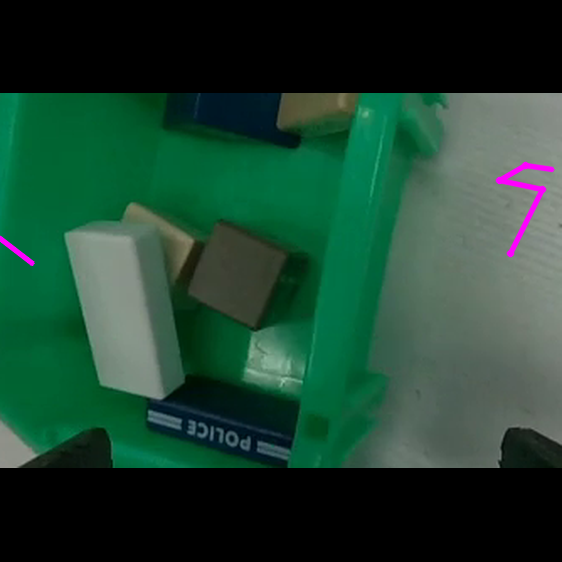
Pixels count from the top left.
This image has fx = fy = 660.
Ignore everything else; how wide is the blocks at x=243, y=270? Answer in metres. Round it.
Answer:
~0.03 metres.
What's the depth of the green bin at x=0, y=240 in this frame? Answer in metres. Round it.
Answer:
~0.20 metres.
